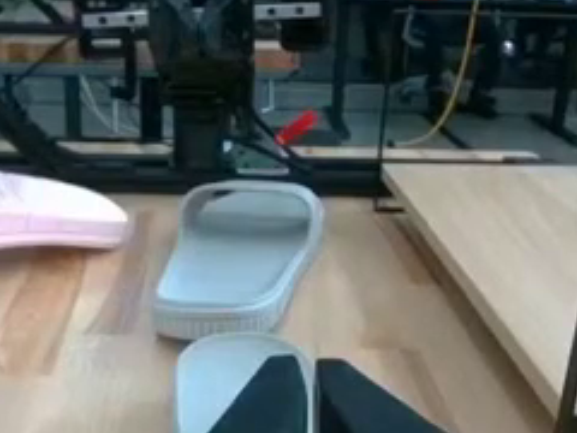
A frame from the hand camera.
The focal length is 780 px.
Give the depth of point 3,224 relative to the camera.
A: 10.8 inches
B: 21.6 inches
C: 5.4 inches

B: 21.6 inches

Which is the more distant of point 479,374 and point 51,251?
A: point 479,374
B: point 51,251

B: point 51,251

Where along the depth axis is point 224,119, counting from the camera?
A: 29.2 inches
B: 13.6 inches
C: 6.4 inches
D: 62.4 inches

A: 29.2 inches

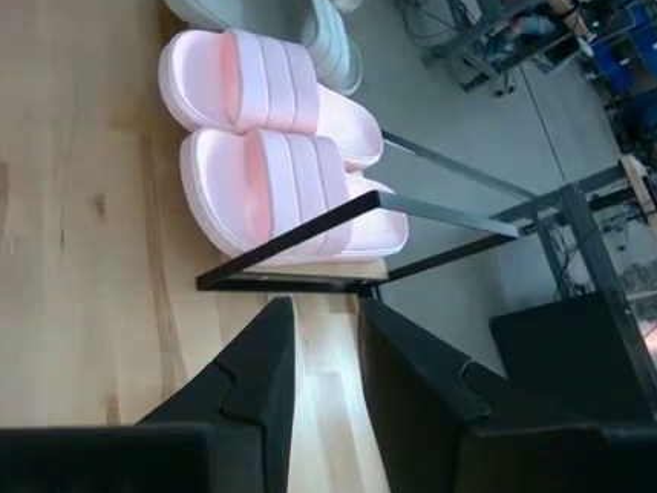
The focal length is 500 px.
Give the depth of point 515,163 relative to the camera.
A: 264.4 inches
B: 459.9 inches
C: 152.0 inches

C: 152.0 inches

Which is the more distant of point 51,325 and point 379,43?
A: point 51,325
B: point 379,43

B: point 379,43

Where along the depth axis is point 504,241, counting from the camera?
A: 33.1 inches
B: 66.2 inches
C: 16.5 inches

C: 16.5 inches

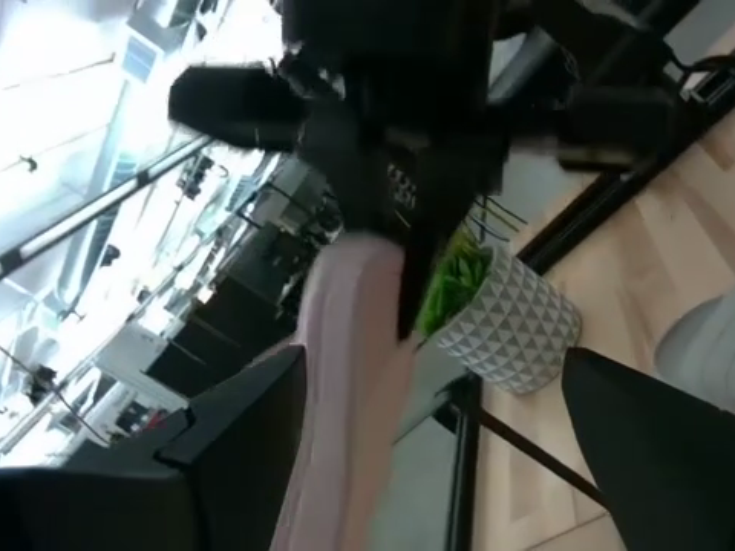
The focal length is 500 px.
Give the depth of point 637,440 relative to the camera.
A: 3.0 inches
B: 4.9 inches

A: 3.0 inches

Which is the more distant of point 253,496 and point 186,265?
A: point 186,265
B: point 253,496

A: point 186,265

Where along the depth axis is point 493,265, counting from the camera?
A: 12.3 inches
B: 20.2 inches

B: 20.2 inches

